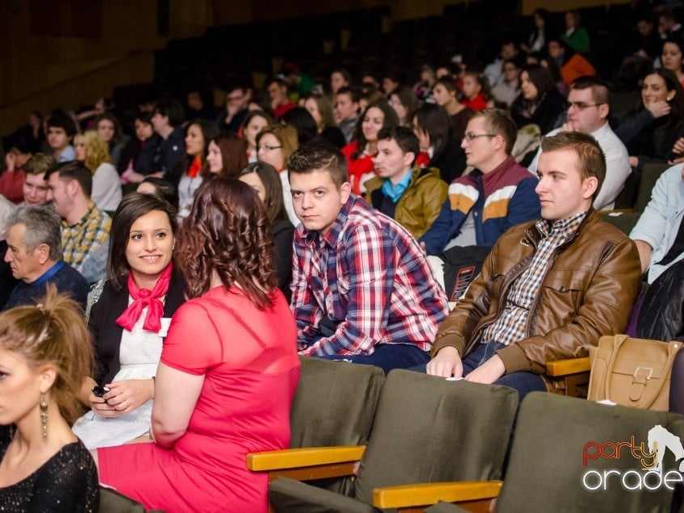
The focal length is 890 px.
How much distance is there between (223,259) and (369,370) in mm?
541

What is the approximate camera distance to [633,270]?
2.52 meters

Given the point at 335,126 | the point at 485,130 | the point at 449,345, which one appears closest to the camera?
the point at 449,345

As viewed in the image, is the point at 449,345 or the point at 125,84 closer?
the point at 449,345

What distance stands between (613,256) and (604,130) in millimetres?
1682

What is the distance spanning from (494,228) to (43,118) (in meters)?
6.99

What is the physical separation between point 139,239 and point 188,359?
74 centimetres

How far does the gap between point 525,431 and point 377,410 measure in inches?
17.1

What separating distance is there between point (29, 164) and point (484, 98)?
3.37 metres

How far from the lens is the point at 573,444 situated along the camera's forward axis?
185cm

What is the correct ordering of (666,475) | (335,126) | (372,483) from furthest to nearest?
(335,126) > (372,483) > (666,475)

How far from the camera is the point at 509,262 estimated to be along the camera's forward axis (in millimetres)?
2746

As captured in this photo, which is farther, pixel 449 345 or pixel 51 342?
pixel 449 345

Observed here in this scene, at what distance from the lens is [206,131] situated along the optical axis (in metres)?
5.47

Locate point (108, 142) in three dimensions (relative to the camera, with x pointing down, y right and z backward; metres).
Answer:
(-0.92, -1.88, -7.13)

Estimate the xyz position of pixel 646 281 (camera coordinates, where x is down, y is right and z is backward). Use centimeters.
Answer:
(9, 109, -318)

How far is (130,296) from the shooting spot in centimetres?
255

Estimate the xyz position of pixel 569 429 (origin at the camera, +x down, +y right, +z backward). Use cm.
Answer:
(36, 48, -186)

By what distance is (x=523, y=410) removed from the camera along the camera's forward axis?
1937 millimetres

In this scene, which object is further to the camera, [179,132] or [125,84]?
[125,84]

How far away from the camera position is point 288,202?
4272 mm

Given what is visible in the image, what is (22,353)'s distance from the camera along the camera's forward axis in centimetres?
173

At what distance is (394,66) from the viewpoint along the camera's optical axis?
853 centimetres
